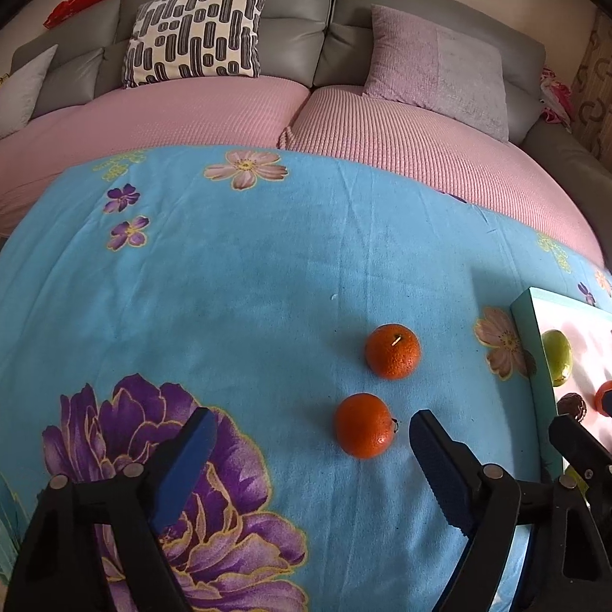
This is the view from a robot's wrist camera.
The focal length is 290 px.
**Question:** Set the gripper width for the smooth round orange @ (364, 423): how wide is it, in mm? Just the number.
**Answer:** 31

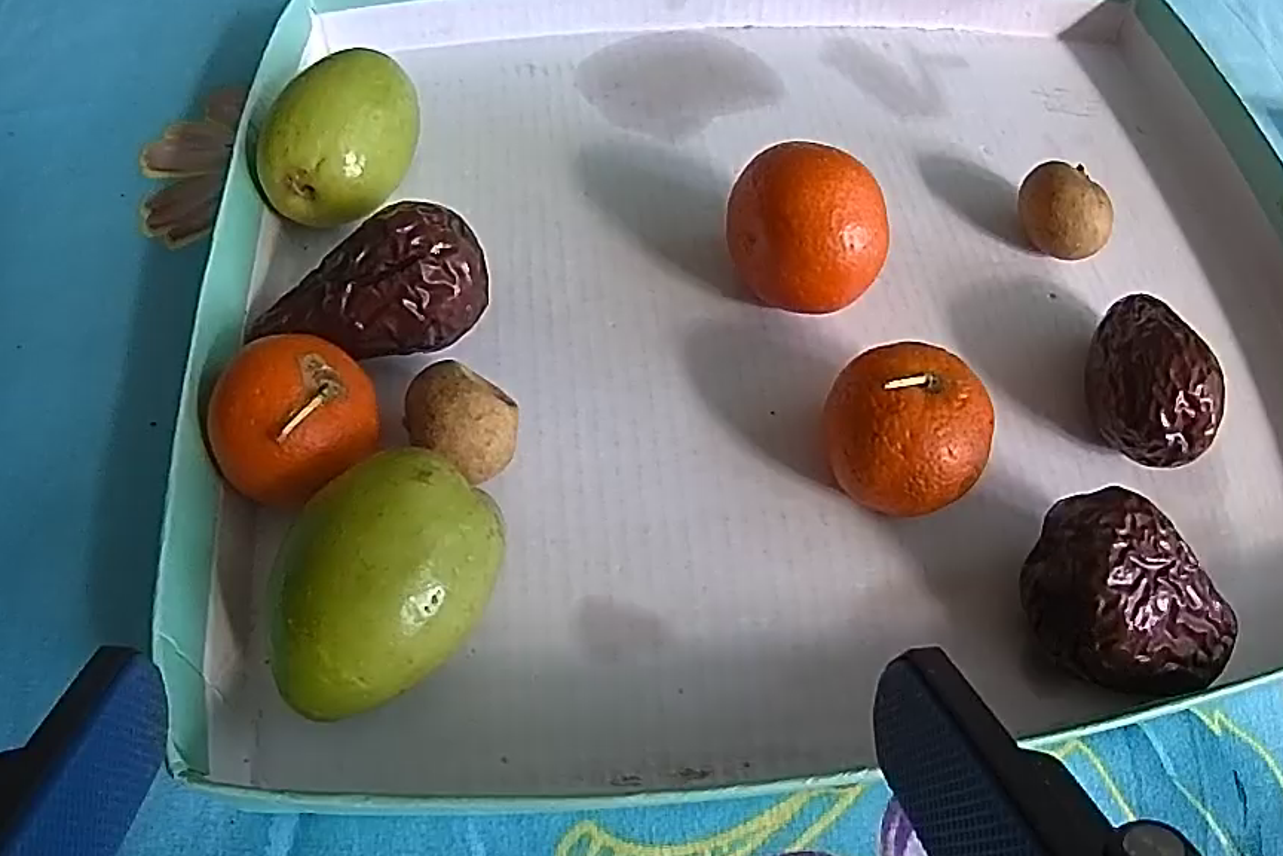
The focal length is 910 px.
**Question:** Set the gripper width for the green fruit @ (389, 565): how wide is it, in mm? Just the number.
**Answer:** 49

